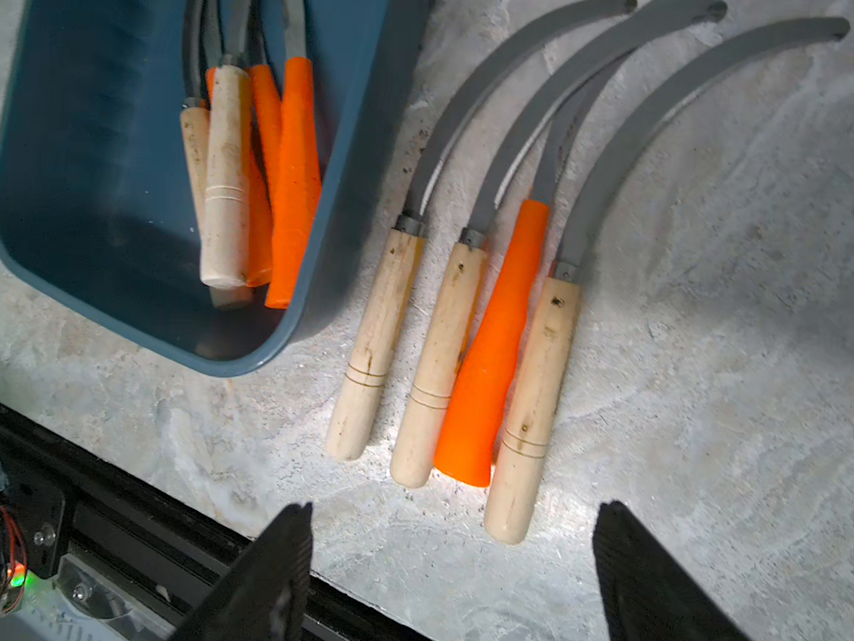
**Question:** Robot, how far are your fingertips from the orange handle seen at (490, 365)?
A) 5.2 in
B) 8.6 in
**Answer:** A

**Question:** Q: how far are the fingertips from the outermost wooden-handled sickle seen at (548, 347)?
A) 3.2 in
B) 5.1 in
**Answer:** B

